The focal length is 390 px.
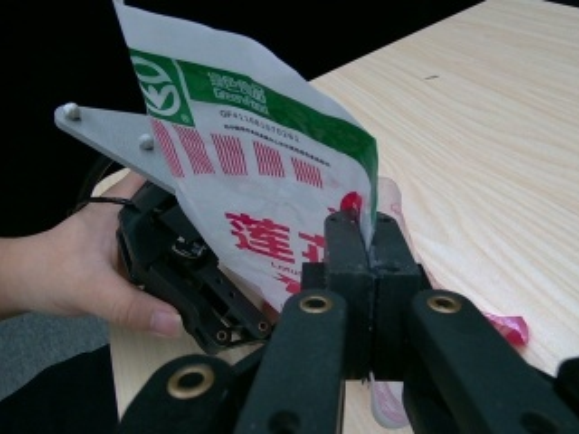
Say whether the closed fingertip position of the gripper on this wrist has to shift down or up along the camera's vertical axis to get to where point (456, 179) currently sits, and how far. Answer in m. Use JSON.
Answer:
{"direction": "up", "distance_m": 0.036}

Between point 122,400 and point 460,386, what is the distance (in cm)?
26.0

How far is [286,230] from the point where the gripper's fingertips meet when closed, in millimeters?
31

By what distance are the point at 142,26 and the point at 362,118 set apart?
33.4 cm

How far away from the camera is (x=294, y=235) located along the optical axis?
0.14 metres

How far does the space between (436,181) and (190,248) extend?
0.20 m

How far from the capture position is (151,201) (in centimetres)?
19.8

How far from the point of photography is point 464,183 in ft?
0.98

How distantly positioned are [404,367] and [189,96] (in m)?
0.10

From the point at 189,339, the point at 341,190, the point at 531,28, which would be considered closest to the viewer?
the point at 341,190

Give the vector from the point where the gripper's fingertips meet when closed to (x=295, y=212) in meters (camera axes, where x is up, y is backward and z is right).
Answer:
(0.008, -0.014, -0.016)

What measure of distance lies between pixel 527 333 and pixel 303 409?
211 mm

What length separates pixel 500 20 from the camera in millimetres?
469

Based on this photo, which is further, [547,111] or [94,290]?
[547,111]

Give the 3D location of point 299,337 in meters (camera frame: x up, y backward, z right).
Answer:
(-0.019, -0.063, 0.002)

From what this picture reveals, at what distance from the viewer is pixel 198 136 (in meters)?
0.13

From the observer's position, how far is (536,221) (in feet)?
0.84

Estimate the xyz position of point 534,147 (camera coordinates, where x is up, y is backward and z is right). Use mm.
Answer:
(57, -305, 201)

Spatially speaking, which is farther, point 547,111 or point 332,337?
point 547,111

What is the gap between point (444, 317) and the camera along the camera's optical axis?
0.07 m

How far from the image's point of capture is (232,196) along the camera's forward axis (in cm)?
13.9

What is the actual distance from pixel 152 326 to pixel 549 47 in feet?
1.52

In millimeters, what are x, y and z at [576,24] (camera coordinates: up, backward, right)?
(220, -419, 327)

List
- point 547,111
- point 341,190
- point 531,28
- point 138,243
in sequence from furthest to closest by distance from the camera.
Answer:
point 531,28 → point 547,111 → point 138,243 → point 341,190

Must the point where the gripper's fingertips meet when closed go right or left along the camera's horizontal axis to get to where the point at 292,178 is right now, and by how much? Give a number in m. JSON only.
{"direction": "left", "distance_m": 0.018}

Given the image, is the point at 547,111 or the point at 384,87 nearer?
the point at 547,111

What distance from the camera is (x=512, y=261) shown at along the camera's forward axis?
0.24m
